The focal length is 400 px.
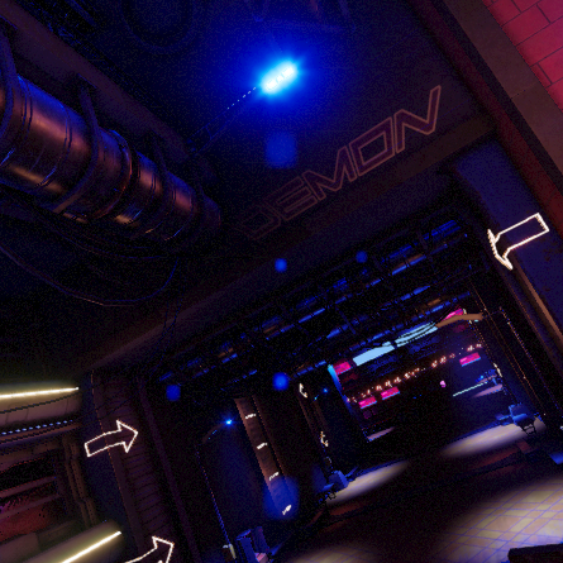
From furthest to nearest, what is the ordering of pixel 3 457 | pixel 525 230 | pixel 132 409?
1. pixel 132 409
2. pixel 3 457
3. pixel 525 230

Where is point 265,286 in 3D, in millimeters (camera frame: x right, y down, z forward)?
(-518, 214, 12810)

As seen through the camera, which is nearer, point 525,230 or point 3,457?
point 525,230

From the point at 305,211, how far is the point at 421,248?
4.73m

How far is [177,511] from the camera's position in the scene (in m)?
13.5

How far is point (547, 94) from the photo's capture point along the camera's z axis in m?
7.26

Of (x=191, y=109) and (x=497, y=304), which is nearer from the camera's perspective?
(x=191, y=109)

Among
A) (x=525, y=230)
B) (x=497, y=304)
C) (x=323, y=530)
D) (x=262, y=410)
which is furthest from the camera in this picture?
(x=262, y=410)

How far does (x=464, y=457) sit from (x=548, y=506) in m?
9.27

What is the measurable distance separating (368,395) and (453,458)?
124 feet

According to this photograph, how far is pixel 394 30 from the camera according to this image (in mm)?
11005

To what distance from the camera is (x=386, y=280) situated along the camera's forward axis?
43.5ft

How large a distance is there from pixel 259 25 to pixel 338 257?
6513 millimetres

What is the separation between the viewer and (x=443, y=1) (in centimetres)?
826

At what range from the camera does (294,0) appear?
10.3 meters

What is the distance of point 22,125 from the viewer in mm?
6345

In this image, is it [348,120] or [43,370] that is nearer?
[348,120]

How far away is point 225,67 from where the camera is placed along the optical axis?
43.2 feet

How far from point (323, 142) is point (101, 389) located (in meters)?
10.5

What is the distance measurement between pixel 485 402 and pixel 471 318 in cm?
2654

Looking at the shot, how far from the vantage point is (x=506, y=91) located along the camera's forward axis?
7518 mm

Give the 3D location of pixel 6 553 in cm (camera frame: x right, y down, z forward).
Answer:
(-696, 691, 969)

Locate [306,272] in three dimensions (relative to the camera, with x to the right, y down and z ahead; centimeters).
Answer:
(83, -23, 1325)
